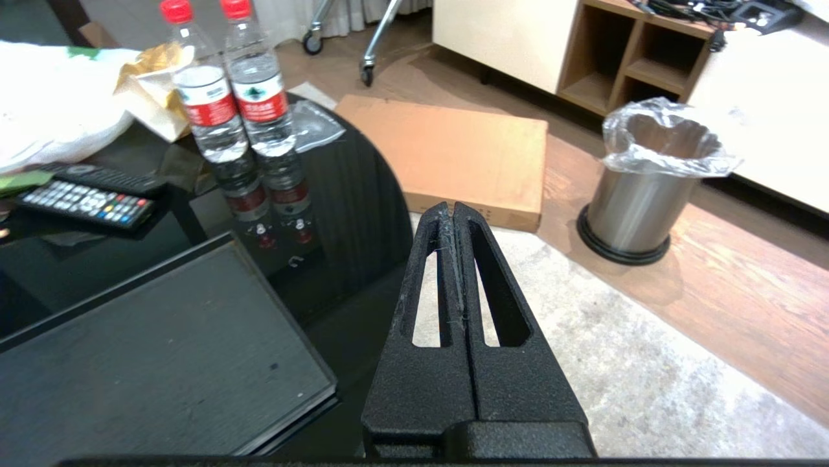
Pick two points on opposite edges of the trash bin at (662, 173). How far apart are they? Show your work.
Real span ≈ 38.7 cm
Endpoints: (634, 264), (684, 104)
Span in pixels = √((684 - 634)² + (264 - 104)²) = 168 px
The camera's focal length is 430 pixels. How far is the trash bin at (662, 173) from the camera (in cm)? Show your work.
Distance from the camera = focal length · real span / span in pixels = 430 · 38.7 / 168 = 99.1 cm
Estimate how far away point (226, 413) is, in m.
0.359
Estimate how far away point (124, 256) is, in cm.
49.0
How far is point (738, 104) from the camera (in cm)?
102.2
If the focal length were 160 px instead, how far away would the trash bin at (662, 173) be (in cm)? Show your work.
Distance from the camera = focal length · real span / span in pixels = 160 · 38.7 / 168 = 36.9 cm
